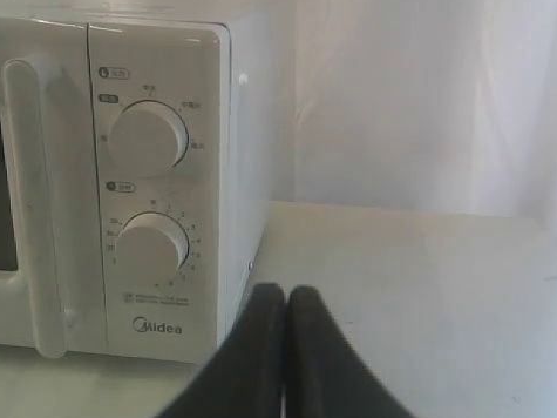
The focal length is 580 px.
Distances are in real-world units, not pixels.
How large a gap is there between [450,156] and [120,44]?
0.43m

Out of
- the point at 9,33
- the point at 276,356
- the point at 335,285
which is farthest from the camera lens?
the point at 335,285

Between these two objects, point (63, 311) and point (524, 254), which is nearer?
point (63, 311)

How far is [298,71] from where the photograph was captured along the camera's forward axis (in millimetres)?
617

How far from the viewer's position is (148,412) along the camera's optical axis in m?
0.34

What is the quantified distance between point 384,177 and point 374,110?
0.08 metres

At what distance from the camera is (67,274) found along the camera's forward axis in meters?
0.34

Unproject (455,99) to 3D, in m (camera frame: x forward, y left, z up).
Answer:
(0.601, -0.186, 0.115)

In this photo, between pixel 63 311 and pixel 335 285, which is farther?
pixel 335 285

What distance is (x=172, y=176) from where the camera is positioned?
1.036 ft

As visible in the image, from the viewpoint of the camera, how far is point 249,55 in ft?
1.26

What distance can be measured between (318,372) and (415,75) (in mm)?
557

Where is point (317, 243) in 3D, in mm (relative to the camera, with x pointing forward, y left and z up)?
(559, -37, -33)

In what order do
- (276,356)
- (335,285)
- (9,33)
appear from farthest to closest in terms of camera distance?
(335,285), (9,33), (276,356)

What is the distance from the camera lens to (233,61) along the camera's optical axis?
322mm

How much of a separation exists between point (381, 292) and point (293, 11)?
1.008 feet

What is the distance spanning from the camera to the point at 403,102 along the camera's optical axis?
2.005 feet

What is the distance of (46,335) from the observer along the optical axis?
1.134 feet

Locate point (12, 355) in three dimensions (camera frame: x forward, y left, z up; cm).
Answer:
(38.5, 17.2, -9.4)

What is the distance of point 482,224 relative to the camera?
0.62 metres

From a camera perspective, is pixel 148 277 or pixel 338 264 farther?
pixel 338 264

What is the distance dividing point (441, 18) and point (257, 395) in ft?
1.85

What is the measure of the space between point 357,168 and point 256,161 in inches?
8.59
